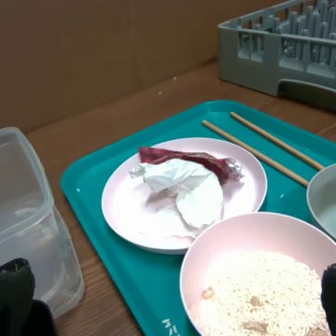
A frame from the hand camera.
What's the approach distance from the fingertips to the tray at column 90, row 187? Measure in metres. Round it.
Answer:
0.28 m
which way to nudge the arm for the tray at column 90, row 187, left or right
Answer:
left
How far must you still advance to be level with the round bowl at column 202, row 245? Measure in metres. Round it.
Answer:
0.13 m
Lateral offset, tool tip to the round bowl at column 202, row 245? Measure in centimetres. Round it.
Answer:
right by 2 cm
